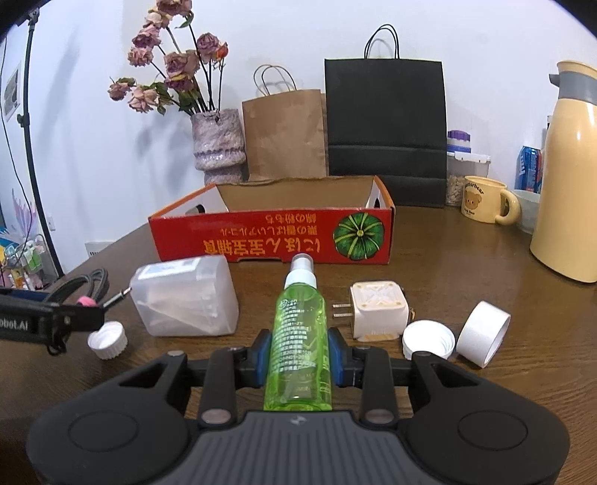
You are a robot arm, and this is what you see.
point (x=242, y=344)/point (x=335, y=160) closer to camera - Point (x=242, y=344).
deeper object, point (x=73, y=245) vs point (x=84, y=134) - Point (x=73, y=245).
nearer the camera, point (x=210, y=83) or point (x=184, y=188) - Point (x=210, y=83).
distance between point (x=184, y=188) and point (x=335, y=160) - 509 millimeters.
distance camera to point (x=182, y=160) - 760 millimeters.
line length point (x=84, y=134) to point (x=210, y=83) - 758 millimeters.
